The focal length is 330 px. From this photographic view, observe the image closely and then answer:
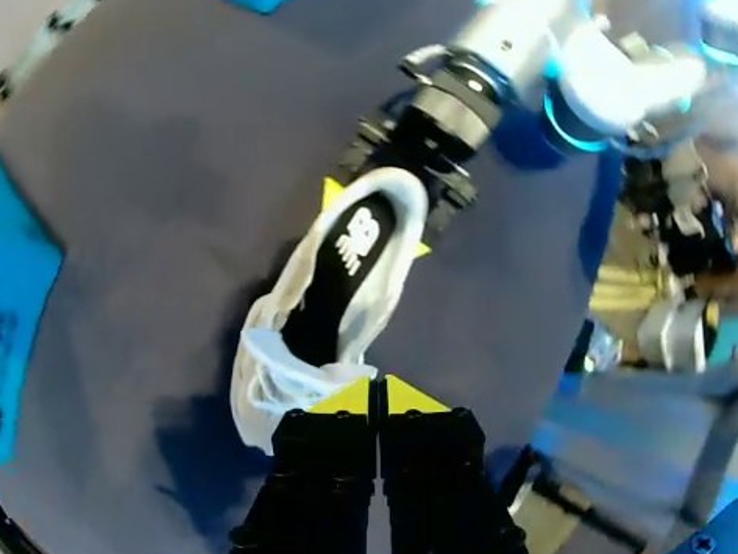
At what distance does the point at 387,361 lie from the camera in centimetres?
35.4

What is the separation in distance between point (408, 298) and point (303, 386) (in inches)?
6.65

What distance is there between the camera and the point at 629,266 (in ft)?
4.976

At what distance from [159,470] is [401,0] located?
0.743m

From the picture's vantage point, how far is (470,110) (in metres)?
0.213

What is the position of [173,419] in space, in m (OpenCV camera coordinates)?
(-0.215, 0.161, 0.294)

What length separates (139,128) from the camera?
296 millimetres

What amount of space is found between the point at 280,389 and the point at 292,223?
0.566 ft

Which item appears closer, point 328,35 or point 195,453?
point 195,453

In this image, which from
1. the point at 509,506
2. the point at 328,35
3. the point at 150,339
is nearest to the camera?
the point at 150,339

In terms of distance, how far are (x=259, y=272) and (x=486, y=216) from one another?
10.93 inches

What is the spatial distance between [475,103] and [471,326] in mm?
252

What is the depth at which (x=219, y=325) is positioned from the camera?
31.5 centimetres

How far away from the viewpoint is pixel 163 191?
0.998ft

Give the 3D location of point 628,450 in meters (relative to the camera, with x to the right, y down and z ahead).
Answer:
(0.489, 0.349, 0.421)

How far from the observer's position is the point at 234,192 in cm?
32.4

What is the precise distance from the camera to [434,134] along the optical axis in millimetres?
227

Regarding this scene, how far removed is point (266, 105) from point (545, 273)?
423 mm

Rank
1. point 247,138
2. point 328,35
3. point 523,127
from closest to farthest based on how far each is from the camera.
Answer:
point 247,138
point 328,35
point 523,127

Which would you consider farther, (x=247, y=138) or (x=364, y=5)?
(x=364, y=5)

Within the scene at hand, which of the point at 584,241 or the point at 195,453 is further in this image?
the point at 584,241

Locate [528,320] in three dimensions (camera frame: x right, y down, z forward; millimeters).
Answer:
(210, 61, 401)

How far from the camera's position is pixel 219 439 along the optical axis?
1.002 feet
